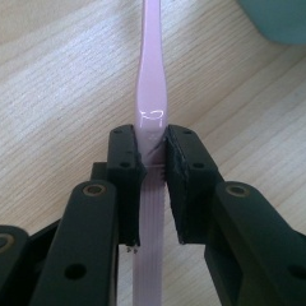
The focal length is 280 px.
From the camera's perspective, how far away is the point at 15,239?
5.9cm

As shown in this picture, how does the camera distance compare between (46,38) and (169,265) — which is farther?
(169,265)

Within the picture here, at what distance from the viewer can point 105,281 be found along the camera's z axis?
0.159 ft

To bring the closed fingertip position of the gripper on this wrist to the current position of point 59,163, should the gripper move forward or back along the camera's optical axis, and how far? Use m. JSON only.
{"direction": "forward", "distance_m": 0.041}

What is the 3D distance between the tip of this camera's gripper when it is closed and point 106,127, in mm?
55

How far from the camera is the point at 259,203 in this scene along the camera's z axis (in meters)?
0.072

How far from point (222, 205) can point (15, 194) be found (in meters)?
0.126

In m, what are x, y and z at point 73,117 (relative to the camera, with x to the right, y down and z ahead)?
(-0.045, -0.020, 0.151)

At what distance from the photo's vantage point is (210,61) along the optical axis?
158 millimetres

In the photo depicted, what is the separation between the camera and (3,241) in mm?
58

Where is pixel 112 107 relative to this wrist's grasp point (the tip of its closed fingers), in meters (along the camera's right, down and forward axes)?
(-0.024, -0.032, 0.041)

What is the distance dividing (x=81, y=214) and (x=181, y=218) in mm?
34

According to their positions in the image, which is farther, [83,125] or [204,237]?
[83,125]

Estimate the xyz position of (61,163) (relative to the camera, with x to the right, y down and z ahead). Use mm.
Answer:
(-52, 6, 154)

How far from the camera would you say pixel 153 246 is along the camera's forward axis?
0.108 meters

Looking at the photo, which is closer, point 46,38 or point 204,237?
point 204,237

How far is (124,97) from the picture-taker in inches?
6.07

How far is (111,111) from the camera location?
15.4 cm

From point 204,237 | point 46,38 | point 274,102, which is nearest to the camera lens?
point 204,237

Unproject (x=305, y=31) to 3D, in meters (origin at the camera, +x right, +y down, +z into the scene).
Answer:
(0.071, -0.057, 0.134)

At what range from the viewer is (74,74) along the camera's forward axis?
0.486ft

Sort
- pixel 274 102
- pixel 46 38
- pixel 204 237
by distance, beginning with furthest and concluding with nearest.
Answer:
pixel 274 102, pixel 46 38, pixel 204 237

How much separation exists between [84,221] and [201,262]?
0.438 feet

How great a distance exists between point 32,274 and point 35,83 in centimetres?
11.3

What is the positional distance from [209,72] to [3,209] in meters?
0.143

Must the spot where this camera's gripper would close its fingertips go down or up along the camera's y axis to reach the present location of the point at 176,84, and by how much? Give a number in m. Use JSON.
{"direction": "up", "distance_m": 0.045}

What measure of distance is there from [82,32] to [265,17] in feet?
0.311
